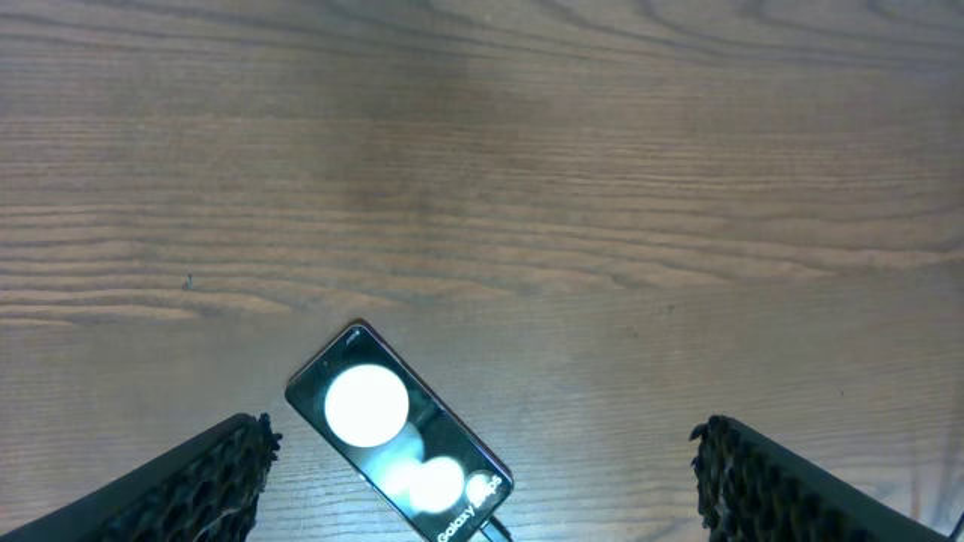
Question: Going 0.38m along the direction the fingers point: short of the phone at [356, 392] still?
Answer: Nope.

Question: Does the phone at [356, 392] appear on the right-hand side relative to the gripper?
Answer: Nope.

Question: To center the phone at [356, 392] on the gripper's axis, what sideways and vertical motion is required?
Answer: Left: 0.088m; down: 0.149m.

